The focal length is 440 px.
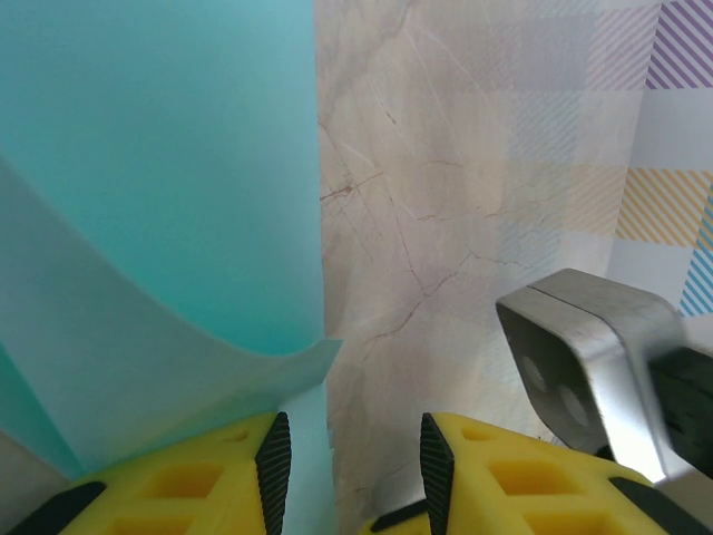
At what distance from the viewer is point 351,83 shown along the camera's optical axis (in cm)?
9.6

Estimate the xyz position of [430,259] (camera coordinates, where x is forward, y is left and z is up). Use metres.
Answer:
(0.144, -0.026, 0.003)

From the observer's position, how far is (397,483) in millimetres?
160

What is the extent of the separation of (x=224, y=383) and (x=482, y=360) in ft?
0.505

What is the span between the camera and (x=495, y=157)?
0.170m

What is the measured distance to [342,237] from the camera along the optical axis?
0.344ft

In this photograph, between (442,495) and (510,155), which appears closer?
(442,495)

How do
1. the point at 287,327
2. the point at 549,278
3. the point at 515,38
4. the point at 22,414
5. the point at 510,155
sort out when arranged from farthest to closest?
the point at 510,155, the point at 515,38, the point at 549,278, the point at 287,327, the point at 22,414

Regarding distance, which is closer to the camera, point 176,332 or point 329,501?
point 176,332

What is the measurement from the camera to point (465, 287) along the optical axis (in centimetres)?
17.2

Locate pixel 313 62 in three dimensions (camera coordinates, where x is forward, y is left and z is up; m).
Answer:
(0.086, 0.007, 0.041)

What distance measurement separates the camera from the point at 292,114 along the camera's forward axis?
0.084 m

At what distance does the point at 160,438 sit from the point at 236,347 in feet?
0.067

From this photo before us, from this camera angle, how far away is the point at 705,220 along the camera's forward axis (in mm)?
496

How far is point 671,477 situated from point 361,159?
94 mm

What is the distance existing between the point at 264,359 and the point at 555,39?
196 mm

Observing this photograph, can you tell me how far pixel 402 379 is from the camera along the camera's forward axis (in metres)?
0.146

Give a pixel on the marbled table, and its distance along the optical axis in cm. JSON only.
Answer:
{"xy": [468, 201], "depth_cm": 15.8}
